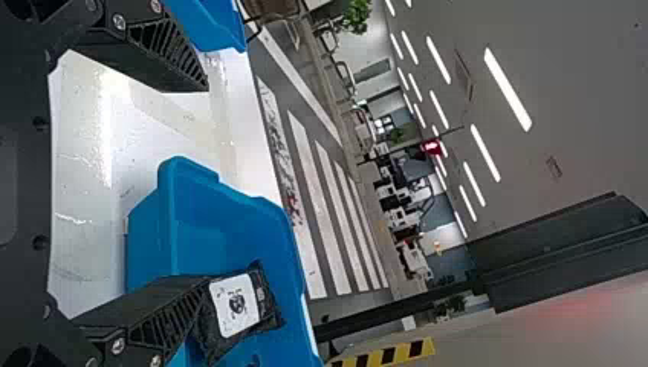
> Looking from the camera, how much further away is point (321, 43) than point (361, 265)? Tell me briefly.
By about 9.1 feet.
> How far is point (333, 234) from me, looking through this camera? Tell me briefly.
Close to 12.9 feet.
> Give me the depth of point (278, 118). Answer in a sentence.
Point (278, 118) sits about 11.6 feet away.
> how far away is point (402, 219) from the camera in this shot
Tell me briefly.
About 28.1 feet from the camera.
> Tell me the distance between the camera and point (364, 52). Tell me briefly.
Approximately 24.4 feet.
